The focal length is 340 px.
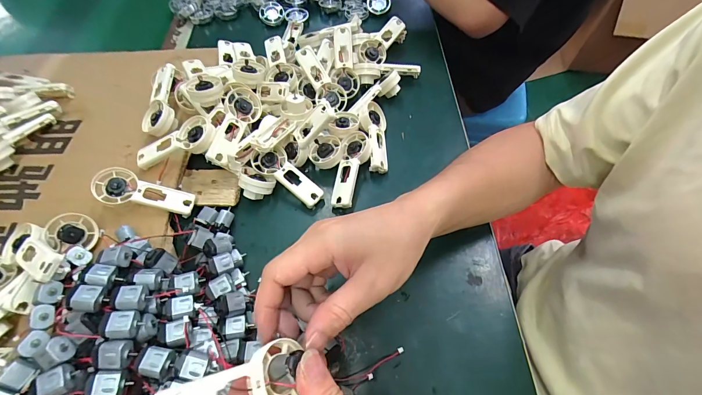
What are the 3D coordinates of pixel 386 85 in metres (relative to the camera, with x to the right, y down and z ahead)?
(0.046, -0.147, 0.438)

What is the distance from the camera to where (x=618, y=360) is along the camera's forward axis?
0.893ft

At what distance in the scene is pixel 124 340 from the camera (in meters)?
0.247

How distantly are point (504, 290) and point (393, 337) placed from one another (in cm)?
12.1

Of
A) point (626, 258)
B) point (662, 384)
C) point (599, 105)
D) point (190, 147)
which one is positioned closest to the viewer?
point (662, 384)

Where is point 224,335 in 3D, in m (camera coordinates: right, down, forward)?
(-0.106, 0.116, 0.281)

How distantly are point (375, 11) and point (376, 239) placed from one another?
476 mm

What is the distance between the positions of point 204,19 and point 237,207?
0.365 meters

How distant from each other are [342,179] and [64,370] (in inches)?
10.98

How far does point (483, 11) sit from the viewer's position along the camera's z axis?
1.512 feet

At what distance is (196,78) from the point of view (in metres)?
0.391

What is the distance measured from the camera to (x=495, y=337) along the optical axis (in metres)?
0.308

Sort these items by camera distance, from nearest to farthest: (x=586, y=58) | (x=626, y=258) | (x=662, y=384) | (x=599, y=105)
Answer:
(x=662, y=384) < (x=626, y=258) < (x=599, y=105) < (x=586, y=58)

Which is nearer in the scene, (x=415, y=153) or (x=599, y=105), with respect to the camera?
(x=599, y=105)

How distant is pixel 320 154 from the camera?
389mm

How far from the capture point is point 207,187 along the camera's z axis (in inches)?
14.97

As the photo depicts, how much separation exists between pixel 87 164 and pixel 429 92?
0.437m

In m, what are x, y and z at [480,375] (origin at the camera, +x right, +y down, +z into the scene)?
(0.112, 0.155, 0.291)

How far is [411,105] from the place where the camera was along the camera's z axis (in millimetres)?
456

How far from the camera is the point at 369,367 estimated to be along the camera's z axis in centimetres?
29.5

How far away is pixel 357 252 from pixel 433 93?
329mm

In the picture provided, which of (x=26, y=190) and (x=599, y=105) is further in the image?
(x=26, y=190)

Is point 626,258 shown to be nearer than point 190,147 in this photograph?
Yes
